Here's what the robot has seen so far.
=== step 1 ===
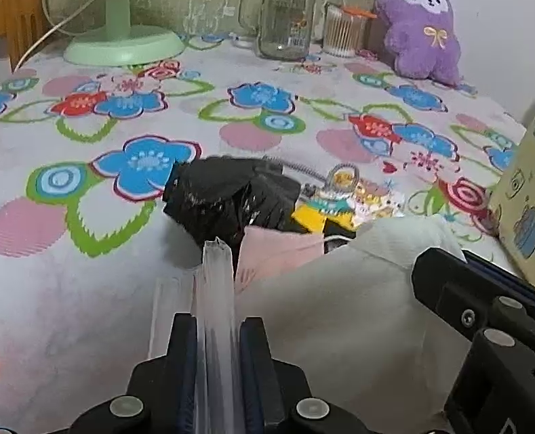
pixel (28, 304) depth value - 7.2 inches
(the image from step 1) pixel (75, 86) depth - 16.3 inches
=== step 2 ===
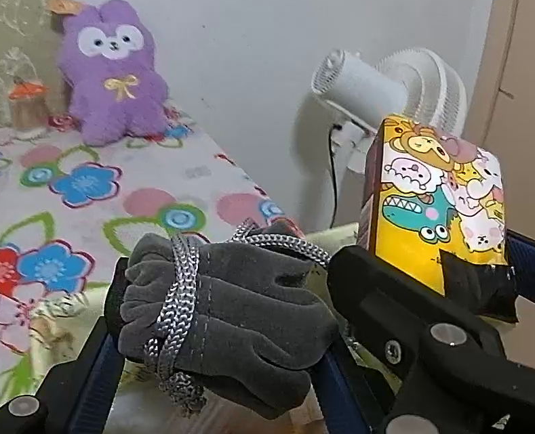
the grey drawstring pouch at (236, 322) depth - 3.9 inches
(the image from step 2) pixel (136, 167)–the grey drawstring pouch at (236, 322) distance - 16.1 inches
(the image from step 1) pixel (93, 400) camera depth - 5.9 inches
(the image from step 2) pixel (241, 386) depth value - 3.9 inches
